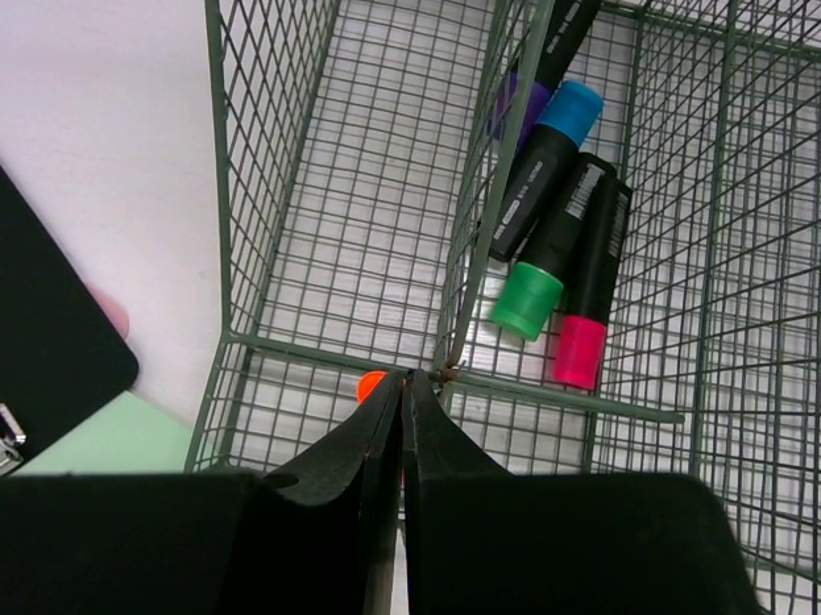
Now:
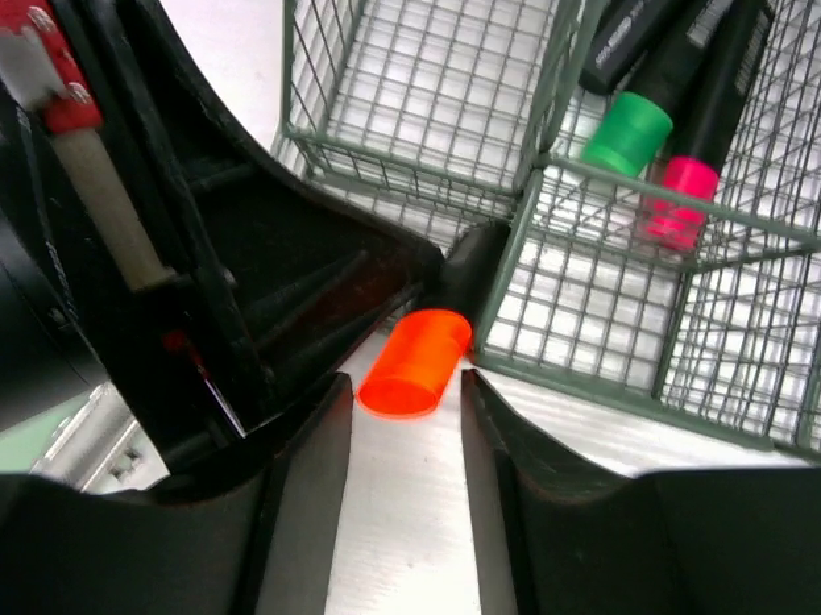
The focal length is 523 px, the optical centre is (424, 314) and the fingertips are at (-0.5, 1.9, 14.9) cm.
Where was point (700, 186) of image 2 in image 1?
[591, 339]
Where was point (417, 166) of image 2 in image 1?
[349, 363]
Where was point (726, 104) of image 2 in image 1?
[603, 268]
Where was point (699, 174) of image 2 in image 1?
[589, 329]
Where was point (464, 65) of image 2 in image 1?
[382, 243]
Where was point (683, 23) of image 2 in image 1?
[562, 199]
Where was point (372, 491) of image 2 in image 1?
out of view
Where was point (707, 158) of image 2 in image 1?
[594, 315]
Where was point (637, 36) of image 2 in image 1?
[526, 211]
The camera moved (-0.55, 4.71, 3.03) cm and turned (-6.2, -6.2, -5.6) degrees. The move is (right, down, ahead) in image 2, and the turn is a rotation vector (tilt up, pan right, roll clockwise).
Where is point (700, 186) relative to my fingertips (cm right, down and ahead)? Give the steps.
In image 1: (591, 339)
Lens distortion: small
Without the rotation = (591, 339) rotated by (6.2, 6.2, 5.6) degrees = (655, 302)
Shift in y = 302 - 186 = 116 px
Pixels from centre = 302 - 314 = -12 px
Depth = (focal length * move down - pixels from centre * move ahead) / shift = (523 * 4.71 - (-12) * 3.03) / 116 = (2463.33 - (-36.36)) / 116 = 2499.69 / 116 = 21.5 cm
Right of the camera ~ 11.4 cm
Down from the camera ~ -5.4 cm
Offset = (right, down, depth) - fingertips = (11.4, -5.4, 21.5) - (-0.5, 1.9, 14.9) = (11.9, -7.3, 6.6) cm
Would the fingertips close on that exact spot? no
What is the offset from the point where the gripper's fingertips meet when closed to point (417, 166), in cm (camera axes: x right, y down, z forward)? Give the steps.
In image 1: (349, 363)
Lens distortion: small
Without the rotation = (349, 363) rotated by (6.2, 6.2, 5.6) degrees = (405, 301)
Shift in y = 301 - 166 = 135 px
Pixels from centre = 301 - 314 = -13 px
Depth = (focal length * move down - pixels from centre * move ahead) / shift = (523 * 4.71 - (-13) * 3.03) / 135 = (2463.33 - (-39.39)) / 135 = 2502.72 / 135 = 18.5 cm
Right of the camera = (x - centre x) * depth / focal length = (417 - 424) * 18.5 / 523 = -0.2 cm
Down from the camera = (y - centre y) * depth / focal length = (166 - 314) * 18.5 / 523 = -5.2 cm
Offset = (right, down, depth) - fingertips = (-0.2, -5.2, 18.5) - (-0.5, 1.9, 14.9) = (0.3, -7.1, 3.6) cm
Would the fingertips close on that exact spot? no
